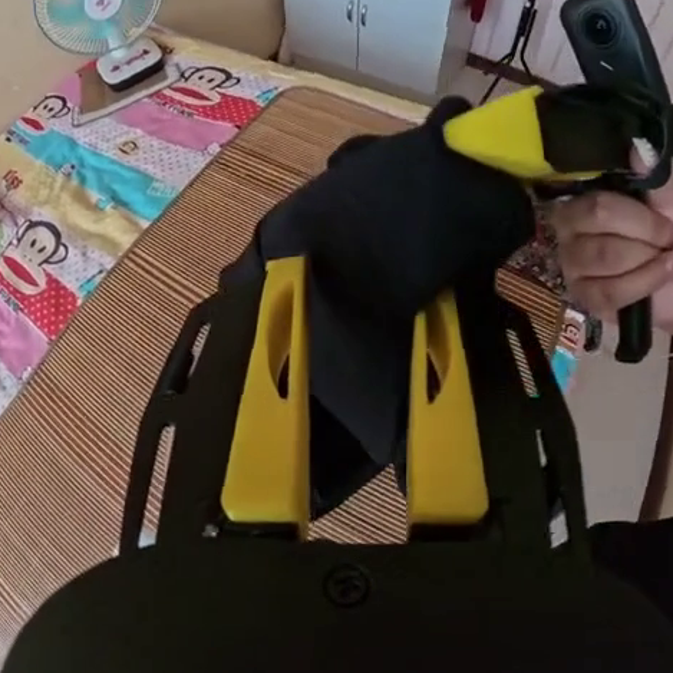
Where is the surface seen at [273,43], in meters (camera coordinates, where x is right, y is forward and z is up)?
(-0.422, 2.029, 1.755)

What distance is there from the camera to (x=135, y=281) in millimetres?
825

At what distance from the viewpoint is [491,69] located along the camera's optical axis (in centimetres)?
208.2

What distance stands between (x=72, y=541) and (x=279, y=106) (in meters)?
1.148

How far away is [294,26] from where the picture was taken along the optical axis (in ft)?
6.340

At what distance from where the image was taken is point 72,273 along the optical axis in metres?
0.836

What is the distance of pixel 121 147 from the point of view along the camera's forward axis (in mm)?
979

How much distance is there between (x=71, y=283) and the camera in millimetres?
826

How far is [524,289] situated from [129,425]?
0.903 metres

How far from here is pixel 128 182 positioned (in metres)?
0.930

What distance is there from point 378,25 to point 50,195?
1781mm

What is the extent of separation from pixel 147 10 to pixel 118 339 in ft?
3.351

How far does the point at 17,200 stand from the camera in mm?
925

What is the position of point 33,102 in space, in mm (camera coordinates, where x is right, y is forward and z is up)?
(-1142, 1080, 793)

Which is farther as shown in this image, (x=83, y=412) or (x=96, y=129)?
(x=96, y=129)

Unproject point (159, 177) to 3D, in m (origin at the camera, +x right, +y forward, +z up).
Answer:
(-0.462, 0.932, 0.392)

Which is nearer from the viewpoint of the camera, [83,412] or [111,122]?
[83,412]

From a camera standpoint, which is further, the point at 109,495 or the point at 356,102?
the point at 356,102

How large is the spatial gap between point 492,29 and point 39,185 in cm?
250.5

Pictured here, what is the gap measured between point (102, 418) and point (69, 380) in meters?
0.120

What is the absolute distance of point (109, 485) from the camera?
0.669m
